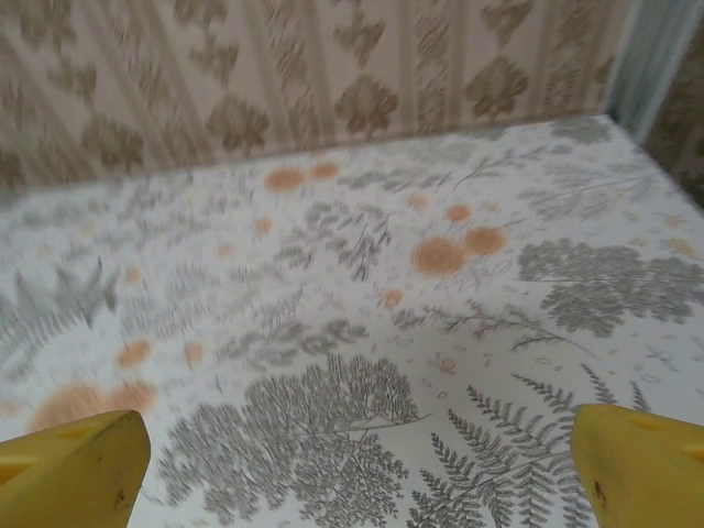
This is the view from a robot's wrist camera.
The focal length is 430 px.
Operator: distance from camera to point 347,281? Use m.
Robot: About 0.332 metres from the camera.
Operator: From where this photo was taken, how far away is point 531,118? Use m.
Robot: Its depth is about 0.488 metres.
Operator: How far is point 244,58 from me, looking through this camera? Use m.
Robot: I'd estimate 0.420 metres.
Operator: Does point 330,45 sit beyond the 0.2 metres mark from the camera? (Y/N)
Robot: Y
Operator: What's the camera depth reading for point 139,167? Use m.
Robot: Approximately 0.495 metres.
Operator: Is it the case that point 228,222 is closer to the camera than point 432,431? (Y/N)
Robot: N
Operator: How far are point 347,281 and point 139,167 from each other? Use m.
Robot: ~0.320 metres
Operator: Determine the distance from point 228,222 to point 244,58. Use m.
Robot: I get 0.167 metres.
